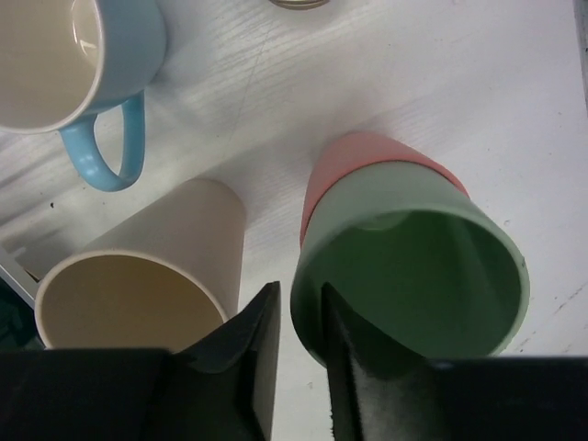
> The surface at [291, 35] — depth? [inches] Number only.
8.5
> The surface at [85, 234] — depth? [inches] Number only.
11.0
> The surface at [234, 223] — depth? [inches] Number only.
8.9
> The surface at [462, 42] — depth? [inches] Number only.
8.7
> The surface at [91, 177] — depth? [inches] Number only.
6.3
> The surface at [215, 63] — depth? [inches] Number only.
8.8
